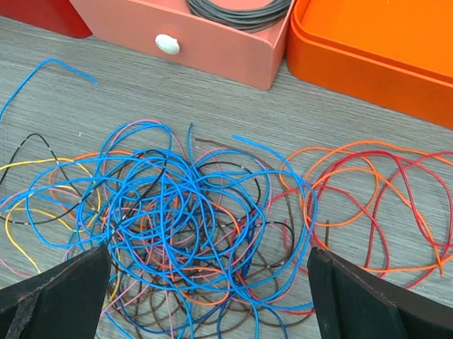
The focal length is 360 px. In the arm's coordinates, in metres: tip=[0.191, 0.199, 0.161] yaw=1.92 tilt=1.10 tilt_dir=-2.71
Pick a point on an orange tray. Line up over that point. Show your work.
Orange tray: at (447, 81)
Spot straight below the gripper: (237, 276)
Offset right in the picture ≈ 0.151 m
Offset up in the picture ≈ 0.132 m
Picture right, in the arm's axes = (cos(yaw), sin(yaw)) = (cos(1.92), sin(1.92)) = (-0.342, 0.940)
Picture up, in the arm's axes = (-sin(yaw), cos(yaw)) = (-0.940, -0.342)
Move = offset right × picture right + offset up × picture up = 0.151 × (-0.342, 0.940) + 0.132 × (-0.940, -0.342) = (-0.176, 0.097) m
New position = tip + move = (0.191, 0.199) + (-0.176, 0.097) = (0.015, 0.296) m
Distance to move = √((-0.176)² + 0.097²) = 0.201 m
Lined up before moving (within 0.02 m)? 0.201 ≥ 0.02, so no
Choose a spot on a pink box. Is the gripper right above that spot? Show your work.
Pink box: at (245, 58)
Spot straight below the gripper: (237, 276)
Offset right in the picture ≈ 0.011 m
Offset up in the picture ≈ 0.170 m
Picture right, in the arm's axes = (cos(yaw), sin(yaw)) = (cos(1.92), sin(1.92)) = (-0.342, 0.940)
Picture up, in the arm's axes = (-sin(yaw), cos(yaw)) = (-0.940, -0.342)
Move = offset right × picture right + offset up × picture up = 0.011 × (-0.342, 0.940) + 0.170 × (-0.940, -0.342) = (-0.164, -0.048) m
New position = tip + move = (0.191, 0.199) + (-0.164, -0.048) = (0.027, 0.151) m
Distance to move = √((-0.164)² + (-0.048)²) = 0.171 m
Lined up (within 0.02 m)? 0.171 ≥ 0.02, so no
